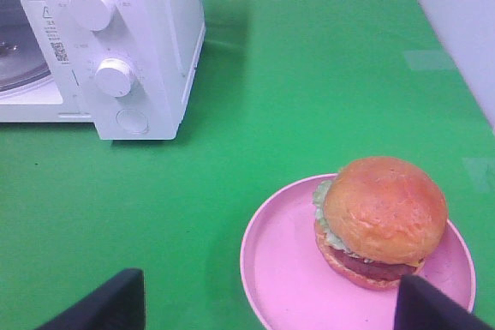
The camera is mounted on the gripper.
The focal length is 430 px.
Relative to where the gripper currently aims, the round white dial at pixel (115, 79) lies 6.1 inches to the left and 0.8 inches up.
To line the gripper up with the pink plate at pixel (334, 323) in its own frame, it must move 6.6 inches down.
Along the tool axis, the round white dial at pixel (115, 79) sits beyond the tool tip by 13.9 inches.
Straight-line range from the fingertips to the burger at pixel (381, 220): 8.9 inches.
Ignoring sideways offset, the pink plate at pixel (334, 323) is ahead of the fingertips along the tool axis by 8.0 inches.
